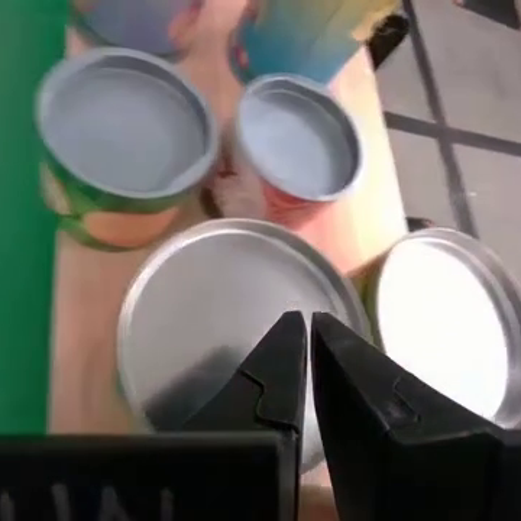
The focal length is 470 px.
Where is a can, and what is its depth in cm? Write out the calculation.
Pixel: (125, 122)
Opposite edges: (119, 49), (138, 247)
Apparent size = sqrt((138 - 119)^2 + (247 - 49)^2) = 199 px
Physical size ≈ 7.3 cm
Distance from the camera = focal length * physical size / apparent size = 470 * 7.3 / 199 = 17.2 cm
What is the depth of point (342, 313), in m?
0.122
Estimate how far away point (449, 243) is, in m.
0.149
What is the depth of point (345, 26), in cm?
22.0
